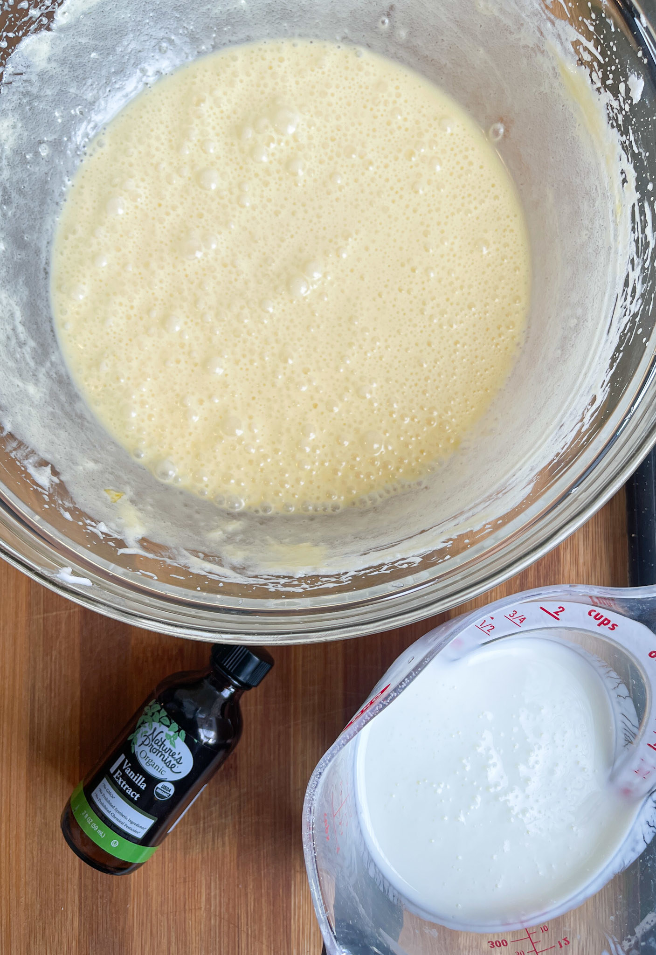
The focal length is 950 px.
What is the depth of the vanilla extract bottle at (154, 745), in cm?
35.3
